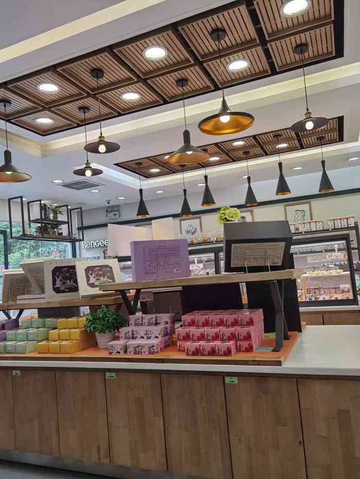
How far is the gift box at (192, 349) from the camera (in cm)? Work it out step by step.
Edges: (184, 349), (200, 349)
Physical span: about 10.7 cm
Span in pixels = 200 - 184 = 16 px
Focal length: about 370 px
Distance from the camera = focal length * physical span / span in pixels = 370 * 10.7 / 16 = 247.4 cm
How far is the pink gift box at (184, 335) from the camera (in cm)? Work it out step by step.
Edges: (176, 334), (190, 334)
Physical span: about 10.5 cm
Span in pixels = 190 - 176 = 14 px
Distance from the camera = focal length * physical span / span in pixels = 370 * 10.5 / 14 = 277.5 cm
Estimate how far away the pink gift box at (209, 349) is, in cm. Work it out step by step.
Edges: (200, 349), (216, 349)
Physical span: about 11.0 cm
Span in pixels = 216 - 200 = 16 px
Distance from the camera = focal length * physical span / span in pixels = 370 * 11.0 / 16 = 254.4 cm
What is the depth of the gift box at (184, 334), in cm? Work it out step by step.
Edges: (176, 334), (190, 334)
Physical span: about 10.5 cm
Span in pixels = 190 - 176 = 14 px
Distance from the camera = focal length * physical span / span in pixels = 370 * 10.5 / 14 = 277.5 cm
